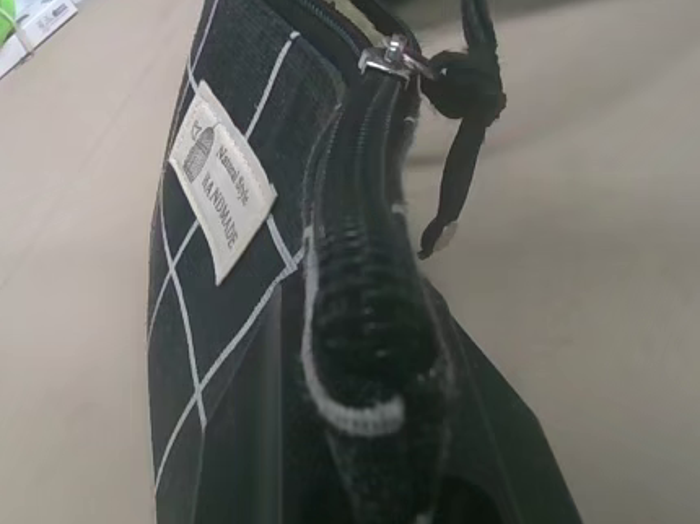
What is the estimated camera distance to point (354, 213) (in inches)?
2.75

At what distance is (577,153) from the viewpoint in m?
0.191

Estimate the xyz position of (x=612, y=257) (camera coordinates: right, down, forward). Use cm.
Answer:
(6.4, -0.1, 16.2)

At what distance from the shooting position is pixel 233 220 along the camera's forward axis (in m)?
0.137

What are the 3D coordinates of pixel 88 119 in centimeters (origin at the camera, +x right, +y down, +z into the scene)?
(-17.1, -9.4, 40.2)

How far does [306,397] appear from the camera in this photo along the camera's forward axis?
0.212 ft

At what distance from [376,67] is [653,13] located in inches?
6.35

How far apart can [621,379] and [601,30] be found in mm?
138

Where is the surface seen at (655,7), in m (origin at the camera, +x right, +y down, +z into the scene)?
(0.102, -0.086, 0.222)

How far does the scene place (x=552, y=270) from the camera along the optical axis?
0.547 feet

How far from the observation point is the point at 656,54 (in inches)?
8.07

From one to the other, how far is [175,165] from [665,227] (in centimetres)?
12.5

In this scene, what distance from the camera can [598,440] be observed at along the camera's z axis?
0.440 feet

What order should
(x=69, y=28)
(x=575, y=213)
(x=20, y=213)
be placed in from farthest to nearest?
(x=69, y=28) > (x=20, y=213) > (x=575, y=213)

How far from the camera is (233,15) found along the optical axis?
0.150m

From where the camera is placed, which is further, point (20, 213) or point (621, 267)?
point (20, 213)

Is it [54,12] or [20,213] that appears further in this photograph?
[54,12]

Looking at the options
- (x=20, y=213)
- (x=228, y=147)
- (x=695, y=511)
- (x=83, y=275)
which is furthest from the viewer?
(x=20, y=213)

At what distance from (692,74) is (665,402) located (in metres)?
0.107

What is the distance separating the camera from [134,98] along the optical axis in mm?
389

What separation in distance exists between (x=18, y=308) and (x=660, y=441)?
0.256m

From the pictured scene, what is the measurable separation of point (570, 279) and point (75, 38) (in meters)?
0.579

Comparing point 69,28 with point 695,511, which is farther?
point 69,28
